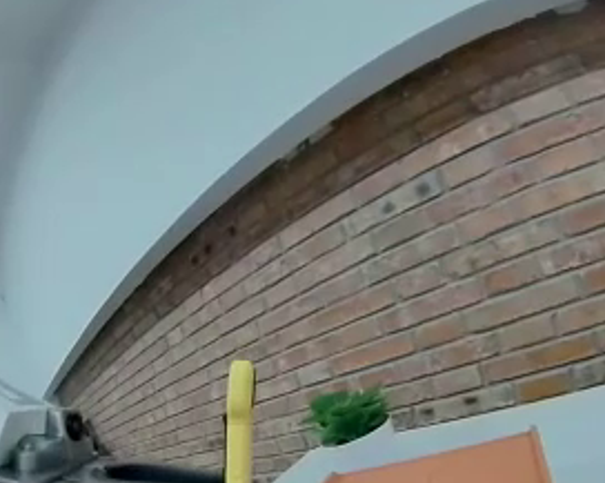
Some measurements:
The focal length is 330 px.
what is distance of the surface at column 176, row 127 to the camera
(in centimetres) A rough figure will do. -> 102 centimetres.
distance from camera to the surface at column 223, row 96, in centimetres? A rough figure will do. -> 90 centimetres.
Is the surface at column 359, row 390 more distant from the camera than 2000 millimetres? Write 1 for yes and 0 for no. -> 0
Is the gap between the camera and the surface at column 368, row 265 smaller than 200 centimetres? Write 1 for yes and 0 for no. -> 1
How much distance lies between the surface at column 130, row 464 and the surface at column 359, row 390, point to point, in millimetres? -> 689 millimetres.
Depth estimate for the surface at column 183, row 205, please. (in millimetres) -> 984 millimetres.
